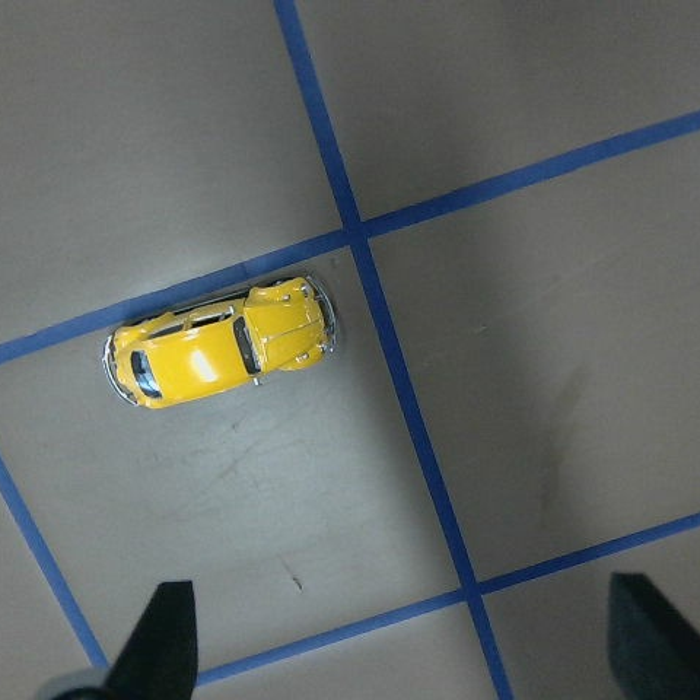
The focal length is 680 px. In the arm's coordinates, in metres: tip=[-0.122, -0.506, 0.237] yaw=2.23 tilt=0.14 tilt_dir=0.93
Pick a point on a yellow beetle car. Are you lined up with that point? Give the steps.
Yellow beetle car: pixel (188, 353)
Where the gripper would land: (352, 353)
Gap right in the picture ≈ -0.084 m
Gap up in the picture ≈ 0.013 m
Picture right, in the arm's axes = (cos(yaw), sin(yaw)) = (cos(2.23), sin(2.23)) = (-0.612, 0.790)
Picture up, in the arm's axes = (-sin(yaw), cos(yaw)) = (-0.790, -0.612)
Move = gap right * picture right + gap up * picture up = -0.084 * (-0.612, 0.790) + 0.013 * (-0.790, -0.612) = (0.041, -0.074) m
Target = tip + move = (-0.122, -0.506) + (0.041, -0.074) = (-0.081, -0.580) m
Length of the move = sqrt(0.041^2 + (-0.074)^2) = 0.085 m
Lined up (within 0.02 m)? 0.085 >= 0.02, so no
